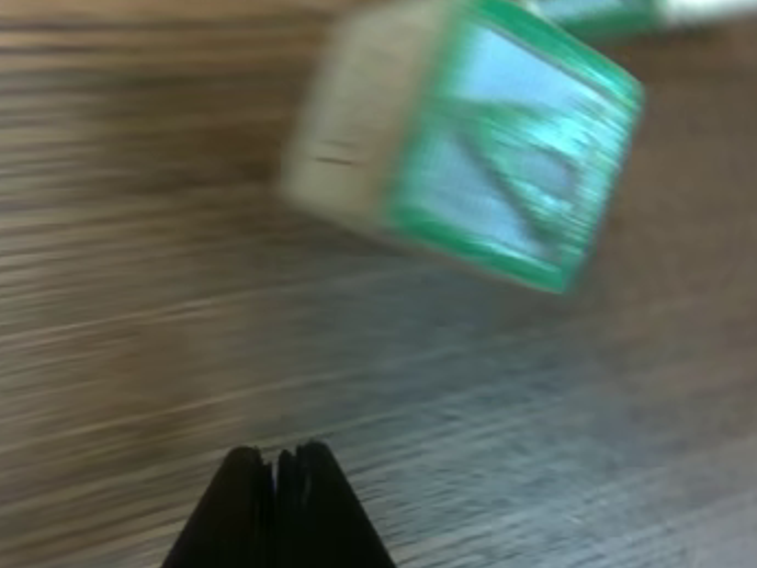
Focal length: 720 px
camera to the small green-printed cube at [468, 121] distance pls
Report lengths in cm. 8.1 centimetres.
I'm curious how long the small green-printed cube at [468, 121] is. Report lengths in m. 0.043 metres.
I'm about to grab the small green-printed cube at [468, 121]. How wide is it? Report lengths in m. 0.030 metres.
